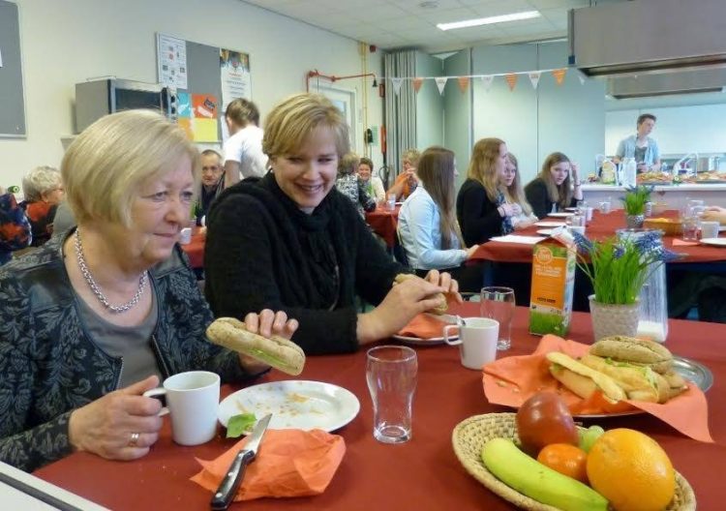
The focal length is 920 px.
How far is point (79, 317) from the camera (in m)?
1.51
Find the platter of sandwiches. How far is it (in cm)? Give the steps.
Position in the image: (628, 371)
Opposite edges: (549, 367), (711, 376)
Apparent size = √((711 - 549)² + (376 - 367)²) = 162 px
Real size ≈ 24.9 cm
Depth = focal length × real size / apparent size = 920 × 24.9 / 162 = 141.4 cm
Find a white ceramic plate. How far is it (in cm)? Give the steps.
Position in the image: (293, 405)
Opposite edges: (220, 403), (359, 406)
Apparent size = √((359 - 220)² + (406 - 403)²) = 139 px
Real size ≈ 21.7 cm
Depth = focal length × real size / apparent size = 920 × 21.7 / 139 = 143.6 cm
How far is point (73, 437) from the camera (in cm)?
130.8
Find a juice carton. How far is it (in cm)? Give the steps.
Position in the image: (552, 285)
Opposite edges: (547, 333), (558, 234)
Apparent size = √((558 - 547)² + (333 - 234)²) = 100 px
Real size ≈ 19.0 cm
Depth = focal length × real size / apparent size = 920 × 19.0 / 100 = 174.8 cm
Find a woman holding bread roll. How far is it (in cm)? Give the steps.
Position in the image: (307, 241)
Opposite edges: (266, 117), (357, 347)
Apparent size = √((357 - 266)² + (347 - 117)²) = 247 px
Real size ≈ 52.1 cm
Depth = focal length × real size / apparent size = 920 × 52.1 / 247 = 194.1 cm
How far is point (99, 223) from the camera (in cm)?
154.3
